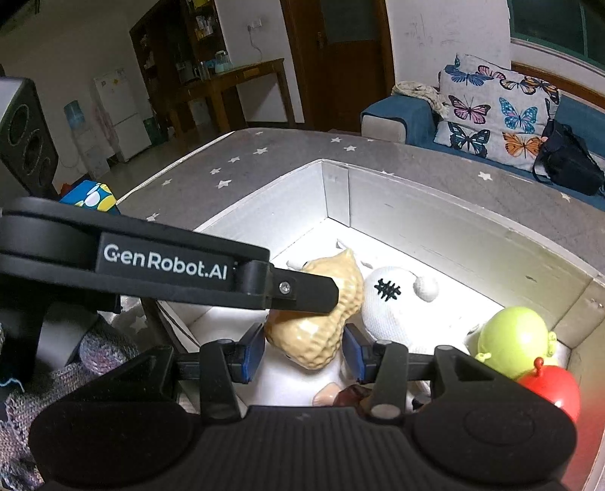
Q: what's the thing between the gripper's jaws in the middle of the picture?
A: it's a tan toy shaped like a peanut.
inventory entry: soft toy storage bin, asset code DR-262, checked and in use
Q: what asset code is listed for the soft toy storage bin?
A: it's DR-262
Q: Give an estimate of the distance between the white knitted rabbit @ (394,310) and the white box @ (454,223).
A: 86mm
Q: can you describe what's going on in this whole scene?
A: a black gripper is reaching into a white box that holds a few toys, on a grey surface with white stars. behind it is a room with a blue sofa, a patterned cushion, a wooden door and a wooden table.
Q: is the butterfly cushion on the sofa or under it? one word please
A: on
